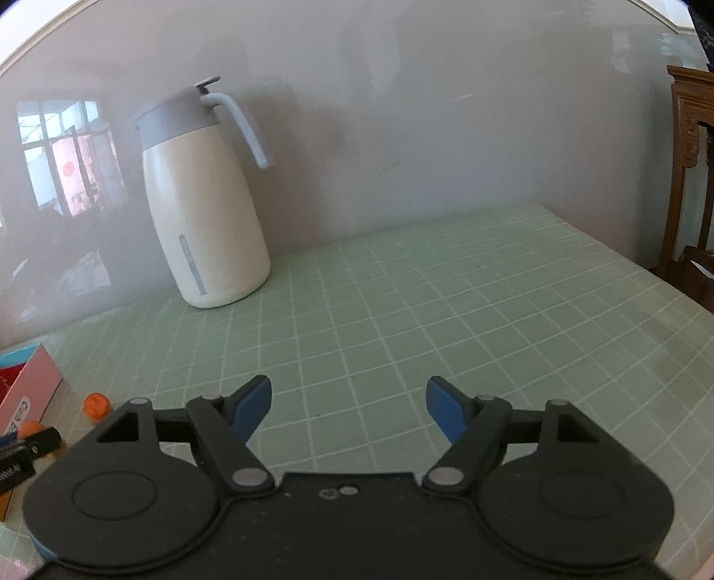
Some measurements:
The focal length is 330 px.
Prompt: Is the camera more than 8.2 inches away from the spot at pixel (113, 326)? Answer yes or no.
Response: yes

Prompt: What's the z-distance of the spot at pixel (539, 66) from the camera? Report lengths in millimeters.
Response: ~411 millimeters

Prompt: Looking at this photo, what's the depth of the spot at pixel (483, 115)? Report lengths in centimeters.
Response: ~45.0 centimeters

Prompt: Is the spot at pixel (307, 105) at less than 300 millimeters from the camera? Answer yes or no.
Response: no

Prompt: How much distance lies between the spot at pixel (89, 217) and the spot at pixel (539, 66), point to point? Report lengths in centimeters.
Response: ~81.9 centimeters

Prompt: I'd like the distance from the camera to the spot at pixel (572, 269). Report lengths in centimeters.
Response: ~32.8 centimeters

